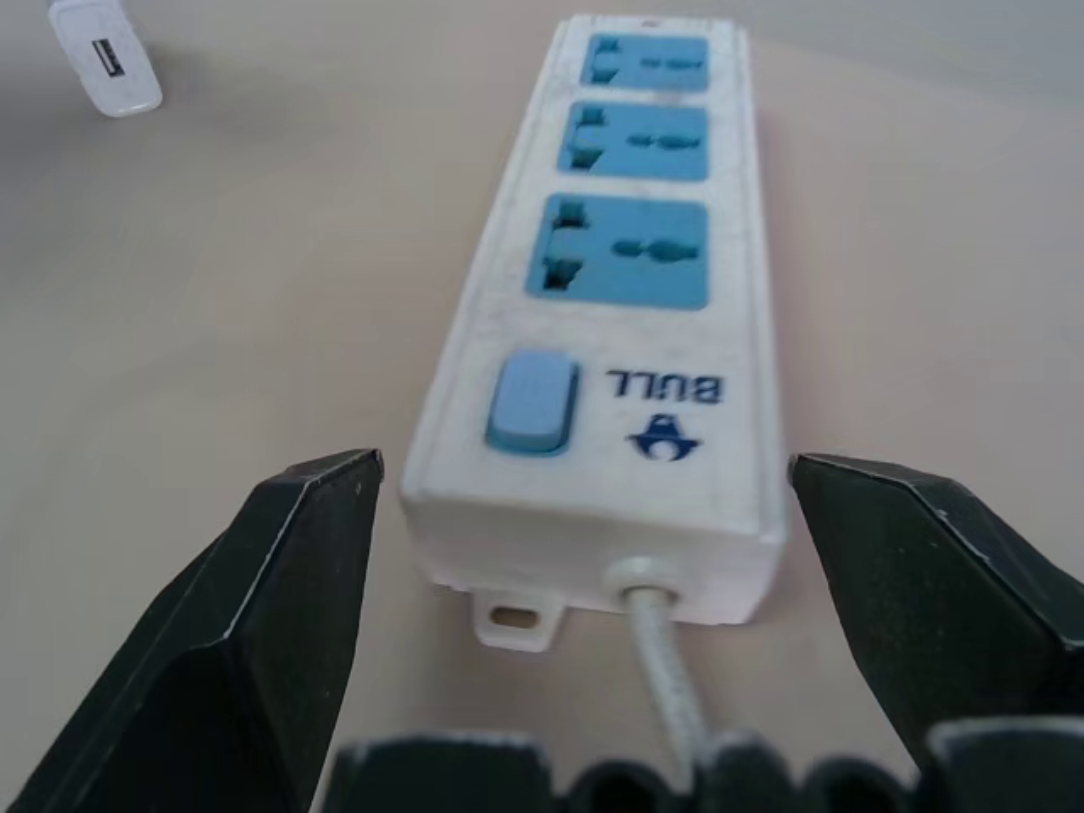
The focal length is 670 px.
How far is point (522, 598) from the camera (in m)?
0.124
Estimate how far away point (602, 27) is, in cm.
21.4
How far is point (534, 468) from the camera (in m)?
0.109
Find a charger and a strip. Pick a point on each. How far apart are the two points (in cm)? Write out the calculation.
Charger: pixel (107, 58), depth ≈ 22.9 cm
Strip: pixel (608, 324), depth ≈ 13.1 cm
Difference in the image plane ≈ 19.3 cm
Depth difference = 22.9 - 13.1 = 9.8 cm
Distance = √(difference in the image plane² + depth difference²) = √(19.3² + 9.8²) = 21.6 cm
